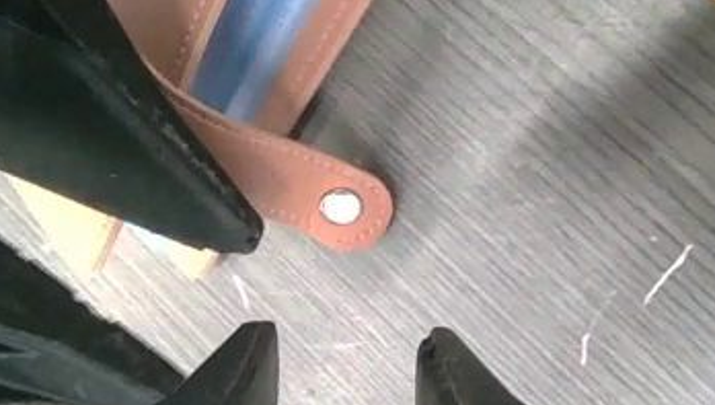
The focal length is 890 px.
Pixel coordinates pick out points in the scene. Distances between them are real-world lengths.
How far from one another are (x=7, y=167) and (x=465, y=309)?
10.7 cm

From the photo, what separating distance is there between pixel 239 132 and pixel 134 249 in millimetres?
88

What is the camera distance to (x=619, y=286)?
0.616 ft

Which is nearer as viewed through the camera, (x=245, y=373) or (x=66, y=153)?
(x=245, y=373)

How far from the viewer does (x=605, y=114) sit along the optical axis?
178mm

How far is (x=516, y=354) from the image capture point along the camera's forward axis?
20.6cm

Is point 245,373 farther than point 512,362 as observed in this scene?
No

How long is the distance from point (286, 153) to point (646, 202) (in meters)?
0.075

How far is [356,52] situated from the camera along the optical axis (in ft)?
0.661

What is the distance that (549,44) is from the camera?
0.588 feet

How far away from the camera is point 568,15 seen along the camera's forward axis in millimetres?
176

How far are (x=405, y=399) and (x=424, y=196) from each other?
0.057m

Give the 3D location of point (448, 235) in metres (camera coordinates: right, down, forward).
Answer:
(0.021, 0.008, 0.205)

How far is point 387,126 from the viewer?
0.670 ft

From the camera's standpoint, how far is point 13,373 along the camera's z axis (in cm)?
15.7

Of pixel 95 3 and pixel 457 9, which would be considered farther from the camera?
pixel 457 9

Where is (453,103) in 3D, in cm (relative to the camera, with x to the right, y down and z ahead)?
(2.1, -2.1, 19.4)

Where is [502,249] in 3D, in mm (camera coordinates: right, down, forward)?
(32, 11, 199)

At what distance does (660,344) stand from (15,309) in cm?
12.9

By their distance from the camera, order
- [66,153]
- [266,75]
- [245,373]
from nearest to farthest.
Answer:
[245,373] < [66,153] < [266,75]

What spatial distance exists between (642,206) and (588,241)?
0.046ft

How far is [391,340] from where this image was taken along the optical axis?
223mm

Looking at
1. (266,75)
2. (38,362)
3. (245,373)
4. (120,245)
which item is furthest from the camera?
(120,245)
